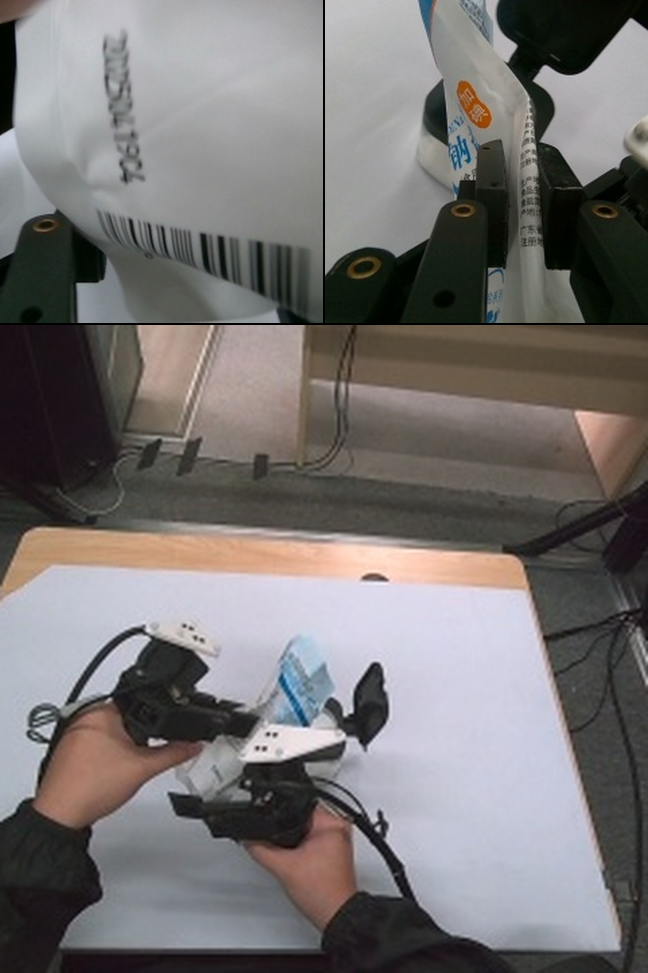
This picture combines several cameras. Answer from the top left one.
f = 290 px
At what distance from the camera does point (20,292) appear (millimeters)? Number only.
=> 62
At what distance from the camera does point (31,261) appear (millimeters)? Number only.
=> 73
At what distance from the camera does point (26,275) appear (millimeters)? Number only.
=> 68
